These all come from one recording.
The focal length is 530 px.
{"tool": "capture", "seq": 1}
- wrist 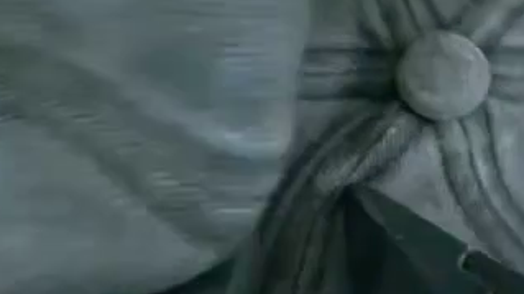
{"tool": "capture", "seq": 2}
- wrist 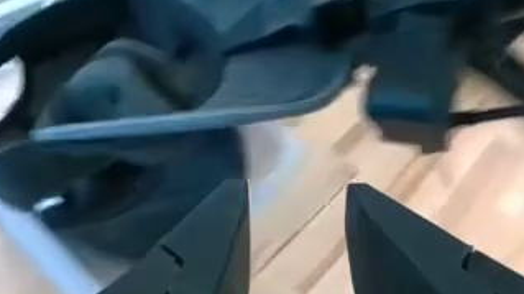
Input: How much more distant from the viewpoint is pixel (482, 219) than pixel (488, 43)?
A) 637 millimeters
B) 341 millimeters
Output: B
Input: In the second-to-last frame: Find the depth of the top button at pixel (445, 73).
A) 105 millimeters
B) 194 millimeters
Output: A
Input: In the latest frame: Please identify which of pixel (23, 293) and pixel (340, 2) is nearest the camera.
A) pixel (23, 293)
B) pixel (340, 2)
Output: B
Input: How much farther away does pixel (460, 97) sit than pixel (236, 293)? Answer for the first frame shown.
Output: 29 millimeters
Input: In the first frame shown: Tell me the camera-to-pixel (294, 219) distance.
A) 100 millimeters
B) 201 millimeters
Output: A
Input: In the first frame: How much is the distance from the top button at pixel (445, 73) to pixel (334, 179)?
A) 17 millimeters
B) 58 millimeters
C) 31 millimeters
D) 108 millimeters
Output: C
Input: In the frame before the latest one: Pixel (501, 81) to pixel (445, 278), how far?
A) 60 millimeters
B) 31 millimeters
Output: A
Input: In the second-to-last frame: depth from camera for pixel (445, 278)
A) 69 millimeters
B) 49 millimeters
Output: A
